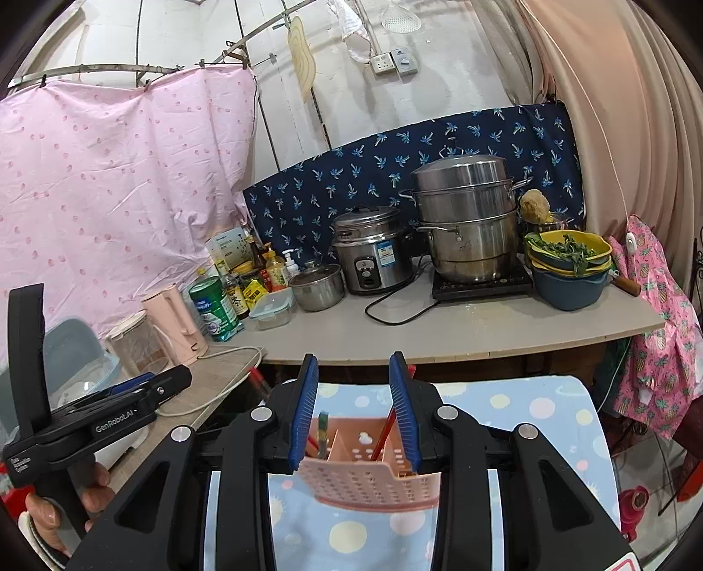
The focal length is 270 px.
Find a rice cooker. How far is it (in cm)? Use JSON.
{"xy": [369, 244], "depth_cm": 80.6}
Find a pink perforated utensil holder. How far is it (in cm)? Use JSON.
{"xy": [345, 480], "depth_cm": 25.9}
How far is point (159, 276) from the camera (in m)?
0.780
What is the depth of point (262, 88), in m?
0.997
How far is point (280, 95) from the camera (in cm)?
100.3
